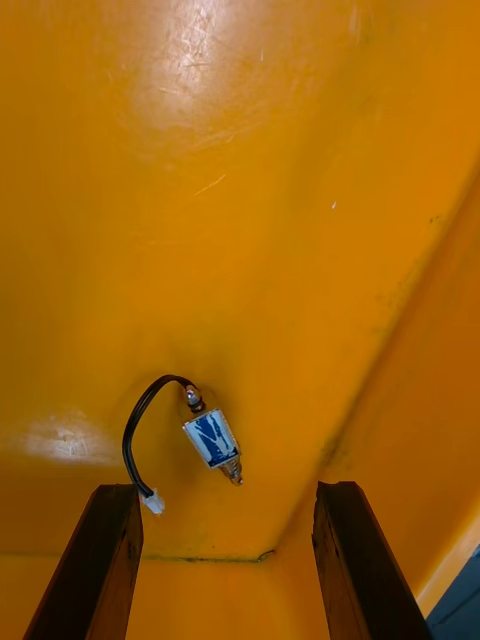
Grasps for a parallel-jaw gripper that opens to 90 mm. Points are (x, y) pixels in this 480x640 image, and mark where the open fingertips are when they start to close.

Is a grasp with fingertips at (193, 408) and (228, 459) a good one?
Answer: No

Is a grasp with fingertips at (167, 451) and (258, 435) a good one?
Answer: Yes

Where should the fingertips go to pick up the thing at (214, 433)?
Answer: [[178, 464], [257, 426]]

